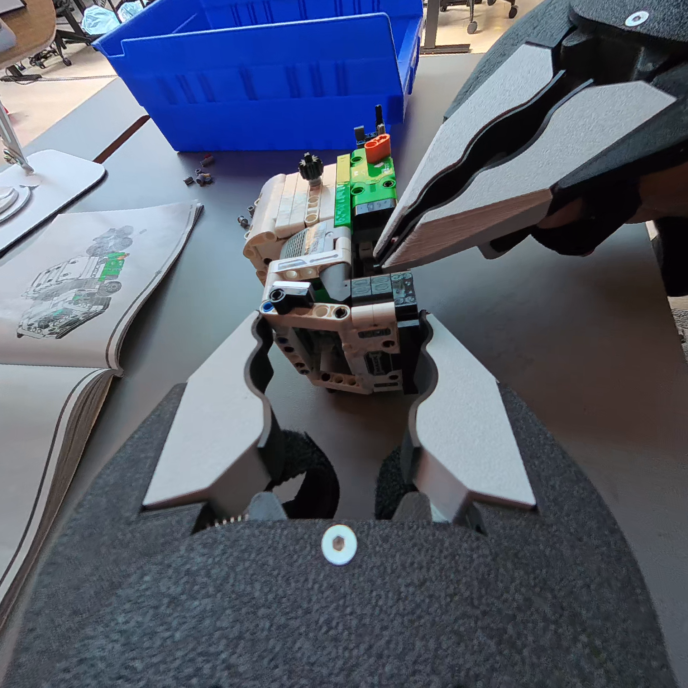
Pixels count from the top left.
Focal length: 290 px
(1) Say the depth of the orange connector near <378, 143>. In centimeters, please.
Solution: 15.6 cm
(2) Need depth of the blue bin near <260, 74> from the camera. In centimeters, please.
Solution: 26.6 cm
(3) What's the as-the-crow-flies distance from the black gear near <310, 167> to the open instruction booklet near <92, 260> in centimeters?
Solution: 24.9 cm
